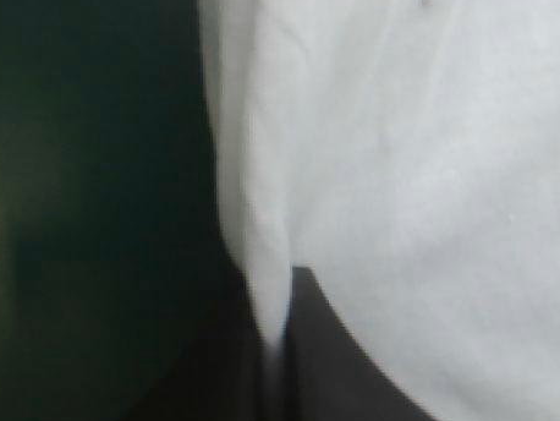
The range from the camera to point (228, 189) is 12.3 cm.
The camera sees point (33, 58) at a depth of 11.5 cm.
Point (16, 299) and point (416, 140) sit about 9.1 cm from each other.
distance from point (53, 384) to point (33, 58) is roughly 6.9 cm
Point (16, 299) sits 12.8 cm from the camera.
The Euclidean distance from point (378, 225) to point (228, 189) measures 3.4 cm.
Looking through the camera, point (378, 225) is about 13.2 cm away.
